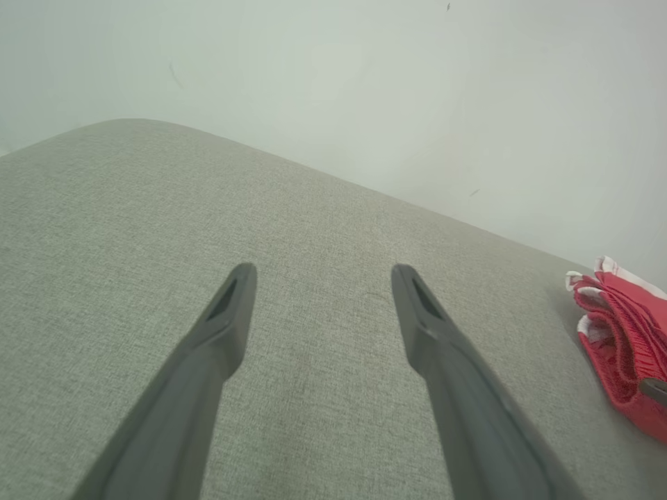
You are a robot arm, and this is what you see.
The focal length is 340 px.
The distance separating the garment seen at <631, 334> and point <321, 319> is roughly 25 centimeters.
The distance from the camera to the garment seen at <631, 334> comes out to 27 centimeters.
In this image, the depth of point <533, 401> is roughly 23 centimeters.
The distance from the camera to point <306, 479> is 16 centimeters.
Point <477, 371> and point <623, 401> sit about 27 centimeters from each other.
The 3D distance between point <258, 228> and point <533, 401> comes to 24 centimeters.
Measured from the camera, point <623, 401> is 24 centimeters away.
From the look of it, point <477, 371> is 7 centimeters from the camera.
